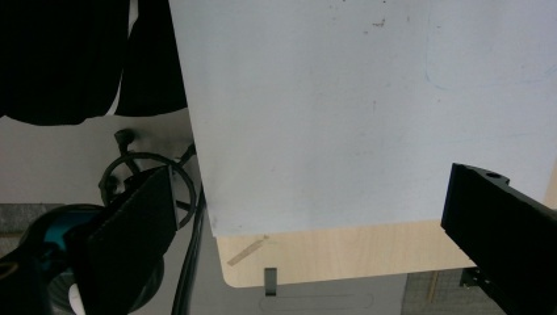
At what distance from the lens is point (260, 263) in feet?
1.548

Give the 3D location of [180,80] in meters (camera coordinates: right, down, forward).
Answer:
(-0.156, -0.126, 0.460)

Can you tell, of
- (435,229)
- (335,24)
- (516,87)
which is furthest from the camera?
(435,229)

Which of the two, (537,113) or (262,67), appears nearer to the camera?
(262,67)

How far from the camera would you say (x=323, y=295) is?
1.368m

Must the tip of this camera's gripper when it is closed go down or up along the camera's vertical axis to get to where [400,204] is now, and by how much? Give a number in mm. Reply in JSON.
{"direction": "down", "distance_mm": 59}

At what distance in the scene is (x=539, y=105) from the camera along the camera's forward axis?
1.226 feet

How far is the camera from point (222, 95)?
1.162 feet

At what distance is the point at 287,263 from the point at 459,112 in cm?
33.9

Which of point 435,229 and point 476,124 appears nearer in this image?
point 476,124

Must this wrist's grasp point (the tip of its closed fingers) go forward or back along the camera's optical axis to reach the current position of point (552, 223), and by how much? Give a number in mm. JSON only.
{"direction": "back", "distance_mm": 48}

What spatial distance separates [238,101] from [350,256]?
0.311m

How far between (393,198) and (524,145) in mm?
192

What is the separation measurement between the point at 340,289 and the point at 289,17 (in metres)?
1.328

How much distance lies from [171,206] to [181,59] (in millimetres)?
282

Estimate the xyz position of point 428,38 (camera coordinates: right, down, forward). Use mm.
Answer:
(181, -143, 339)

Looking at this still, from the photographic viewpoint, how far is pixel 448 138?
38.5 centimetres

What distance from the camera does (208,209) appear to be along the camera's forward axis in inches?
16.24

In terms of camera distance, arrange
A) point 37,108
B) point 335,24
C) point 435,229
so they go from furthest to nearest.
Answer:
point 435,229
point 37,108
point 335,24

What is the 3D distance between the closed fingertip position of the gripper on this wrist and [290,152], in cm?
27.3

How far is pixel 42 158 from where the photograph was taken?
1055 millimetres

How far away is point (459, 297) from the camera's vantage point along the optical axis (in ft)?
4.585

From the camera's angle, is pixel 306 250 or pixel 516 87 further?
pixel 306 250

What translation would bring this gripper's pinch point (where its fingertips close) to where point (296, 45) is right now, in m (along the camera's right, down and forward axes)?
(0.013, -0.142, 0.224)

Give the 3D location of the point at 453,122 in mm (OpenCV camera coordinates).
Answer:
(235, -48, 378)

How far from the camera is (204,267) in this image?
4.211ft

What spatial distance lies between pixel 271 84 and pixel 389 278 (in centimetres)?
130.6
